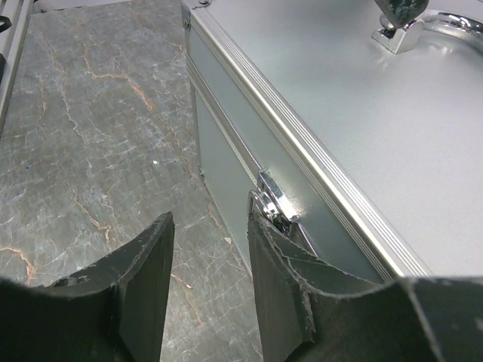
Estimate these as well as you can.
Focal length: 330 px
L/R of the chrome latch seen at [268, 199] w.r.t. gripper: Right.
